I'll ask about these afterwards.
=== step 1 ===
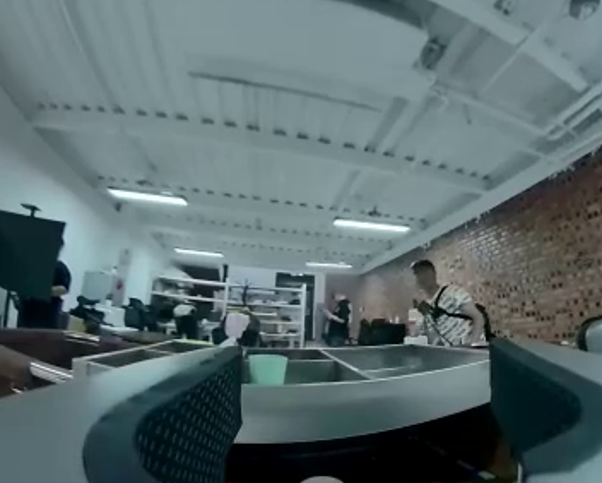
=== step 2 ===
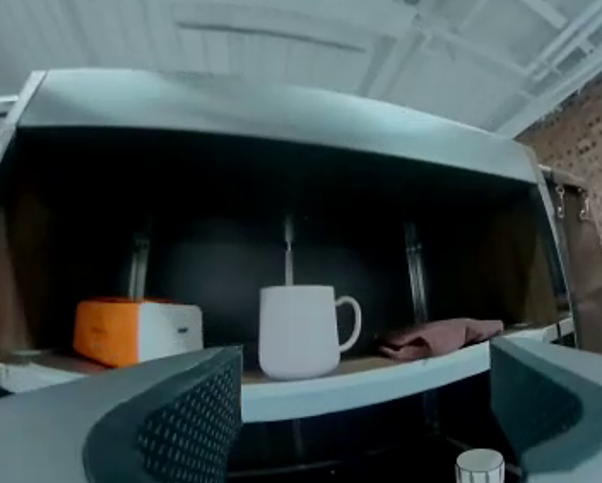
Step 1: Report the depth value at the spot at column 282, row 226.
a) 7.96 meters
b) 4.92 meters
b)
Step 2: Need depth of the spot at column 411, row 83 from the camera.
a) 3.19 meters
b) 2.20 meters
b)
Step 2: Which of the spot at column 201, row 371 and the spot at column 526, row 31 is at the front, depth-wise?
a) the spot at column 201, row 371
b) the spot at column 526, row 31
a)
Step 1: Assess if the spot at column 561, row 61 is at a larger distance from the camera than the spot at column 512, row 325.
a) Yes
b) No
b)
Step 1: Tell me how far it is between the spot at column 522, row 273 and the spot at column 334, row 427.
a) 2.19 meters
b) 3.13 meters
b)
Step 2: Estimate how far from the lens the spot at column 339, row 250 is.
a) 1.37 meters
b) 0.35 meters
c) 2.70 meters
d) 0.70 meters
d)
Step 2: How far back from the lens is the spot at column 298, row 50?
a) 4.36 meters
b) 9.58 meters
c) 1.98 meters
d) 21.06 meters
c)
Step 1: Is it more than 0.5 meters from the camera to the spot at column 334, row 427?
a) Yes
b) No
b)
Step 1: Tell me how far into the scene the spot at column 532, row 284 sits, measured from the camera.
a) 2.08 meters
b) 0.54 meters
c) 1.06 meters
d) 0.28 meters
a)
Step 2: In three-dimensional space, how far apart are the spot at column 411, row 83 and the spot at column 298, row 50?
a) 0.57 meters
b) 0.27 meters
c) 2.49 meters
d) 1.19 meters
d)
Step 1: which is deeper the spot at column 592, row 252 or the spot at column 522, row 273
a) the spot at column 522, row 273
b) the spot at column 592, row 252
a)
